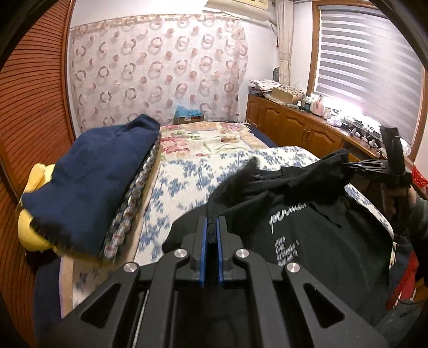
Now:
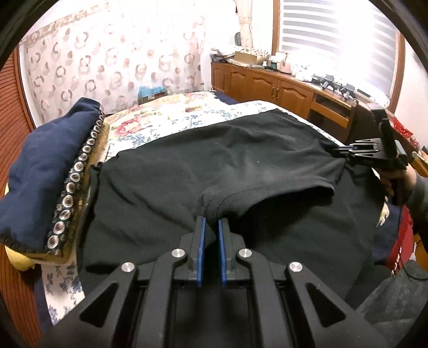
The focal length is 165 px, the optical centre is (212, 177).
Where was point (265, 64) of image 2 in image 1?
[299, 104]
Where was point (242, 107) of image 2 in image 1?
[282, 152]
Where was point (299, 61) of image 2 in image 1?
[332, 105]
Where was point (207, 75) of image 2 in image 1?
[243, 106]
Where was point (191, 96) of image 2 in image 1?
[227, 126]
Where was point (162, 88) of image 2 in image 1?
[199, 112]
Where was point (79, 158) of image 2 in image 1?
[141, 175]
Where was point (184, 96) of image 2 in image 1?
[220, 125]
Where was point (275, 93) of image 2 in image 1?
[306, 135]
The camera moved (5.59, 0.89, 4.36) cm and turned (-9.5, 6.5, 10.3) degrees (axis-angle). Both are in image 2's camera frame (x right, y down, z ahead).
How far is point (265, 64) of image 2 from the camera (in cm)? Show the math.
Match in image 1: (299, 104)
Lens distortion: too large to triangulate
Depth ≈ 146.1 cm
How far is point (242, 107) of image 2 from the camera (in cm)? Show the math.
Match in image 1: (282, 152)
Lens distortion: too large to triangulate
Depth ≈ 45.4 cm
